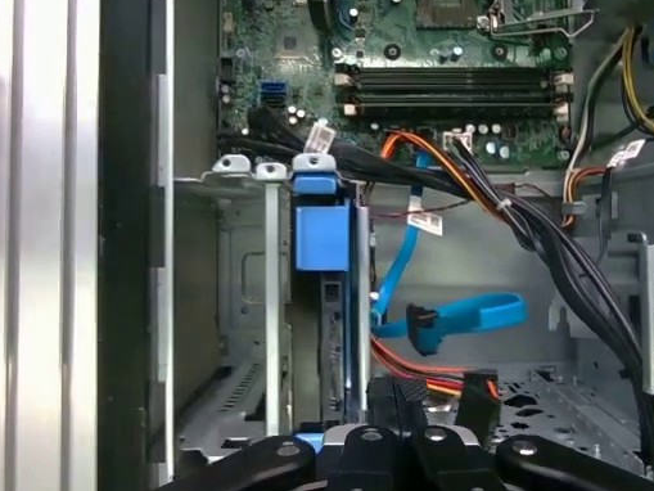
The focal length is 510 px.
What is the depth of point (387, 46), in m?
0.354
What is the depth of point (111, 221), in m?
0.192
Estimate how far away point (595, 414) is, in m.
0.276
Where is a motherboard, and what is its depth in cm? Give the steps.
Location: (425, 13)
Edges: (221, 25), (579, 30)
Apparent size = √((579 − 221)² + (30 − 25)²) = 358 px
Actual size ≈ 24.4 cm
Distance = focal length × actual size ÷ apparent size = 510 × 24.4 ÷ 358 = 34.8 cm
